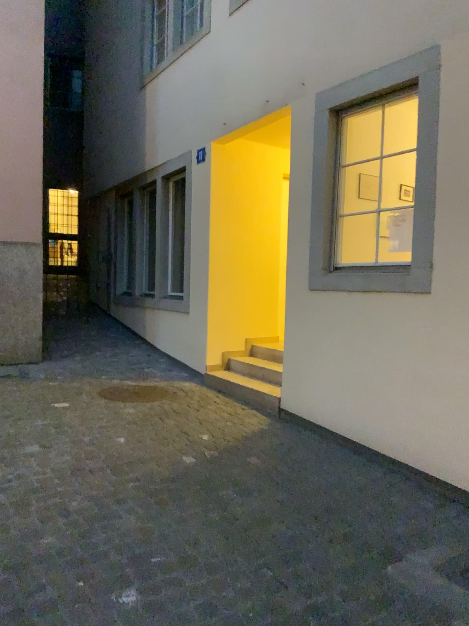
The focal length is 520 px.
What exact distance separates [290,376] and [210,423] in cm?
80

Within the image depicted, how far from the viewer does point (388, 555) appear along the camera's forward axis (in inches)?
98.6

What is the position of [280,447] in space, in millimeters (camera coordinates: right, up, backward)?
(340, -1014, -3734)

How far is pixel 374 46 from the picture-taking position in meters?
3.62

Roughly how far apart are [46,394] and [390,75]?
3727mm

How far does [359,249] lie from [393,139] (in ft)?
3.96

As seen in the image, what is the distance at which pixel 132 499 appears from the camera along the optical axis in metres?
2.81

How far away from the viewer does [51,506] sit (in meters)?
2.66

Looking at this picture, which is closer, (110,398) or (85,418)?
(85,418)

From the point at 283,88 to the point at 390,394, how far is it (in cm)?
272

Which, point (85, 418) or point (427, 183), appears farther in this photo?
point (85, 418)

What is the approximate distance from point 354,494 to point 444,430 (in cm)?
69

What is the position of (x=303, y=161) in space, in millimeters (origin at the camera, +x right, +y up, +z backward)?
(556, 1159, -4168)

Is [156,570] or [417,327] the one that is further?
[417,327]

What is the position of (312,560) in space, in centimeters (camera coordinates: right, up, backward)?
(37, -117, -240)

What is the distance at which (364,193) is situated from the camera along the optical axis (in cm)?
457

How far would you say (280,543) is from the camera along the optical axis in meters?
2.51

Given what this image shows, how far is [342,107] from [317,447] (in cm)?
254

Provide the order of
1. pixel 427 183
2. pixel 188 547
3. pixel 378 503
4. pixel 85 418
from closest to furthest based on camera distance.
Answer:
1. pixel 188 547
2. pixel 378 503
3. pixel 427 183
4. pixel 85 418

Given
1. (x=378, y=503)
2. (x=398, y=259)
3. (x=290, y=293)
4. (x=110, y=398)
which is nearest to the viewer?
(x=378, y=503)

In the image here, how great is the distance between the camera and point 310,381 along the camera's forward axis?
419 cm

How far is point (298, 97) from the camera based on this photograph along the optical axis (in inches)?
168

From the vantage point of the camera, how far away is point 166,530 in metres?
2.53
